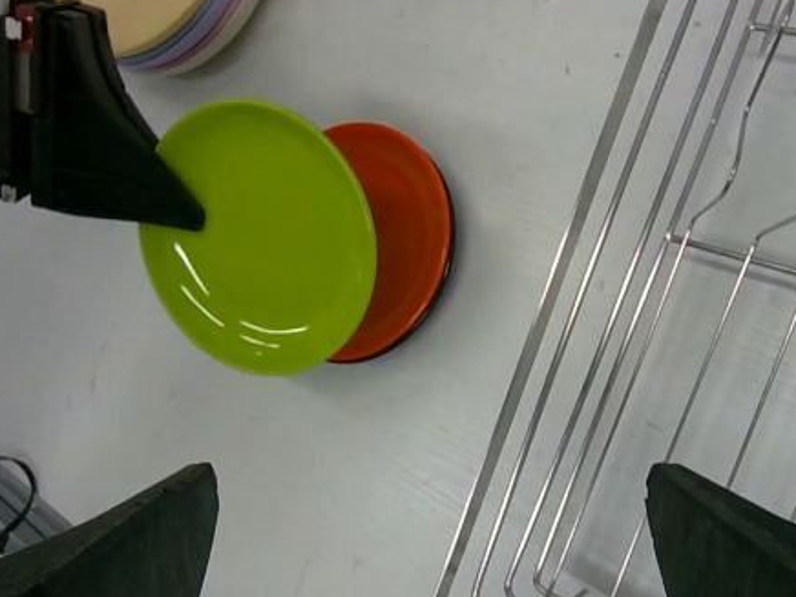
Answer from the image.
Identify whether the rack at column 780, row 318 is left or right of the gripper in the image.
Right, judging by the image.
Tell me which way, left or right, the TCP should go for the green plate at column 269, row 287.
From what I can see, left.
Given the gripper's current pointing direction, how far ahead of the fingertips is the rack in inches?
6.6 inches.
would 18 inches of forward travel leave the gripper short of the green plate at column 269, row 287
No
